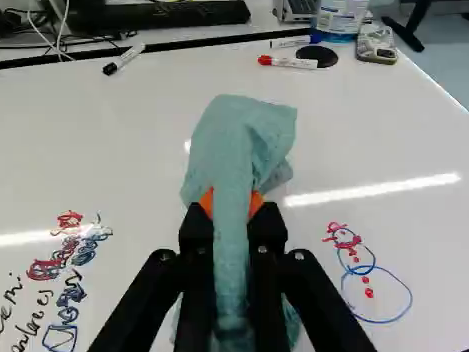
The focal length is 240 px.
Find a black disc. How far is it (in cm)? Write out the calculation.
Position in the image: (319, 55)
Edges: (296, 56), (337, 56)
Size in pixels = 337 - 296 = 41 px
True size ≈ 8.8 cm
Depth = focal length · true size / size in pixels = 240 · 8.8 / 41 = 51.5 cm
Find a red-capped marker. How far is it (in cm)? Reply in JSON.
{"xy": [291, 62], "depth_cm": 49.1}
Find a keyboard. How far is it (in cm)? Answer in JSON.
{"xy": [159, 14], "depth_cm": 59.6}
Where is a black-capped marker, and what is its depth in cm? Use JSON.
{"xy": [123, 59], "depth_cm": 51.0}
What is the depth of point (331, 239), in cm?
27.9
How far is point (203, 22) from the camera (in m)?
0.607
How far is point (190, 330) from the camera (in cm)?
9.0
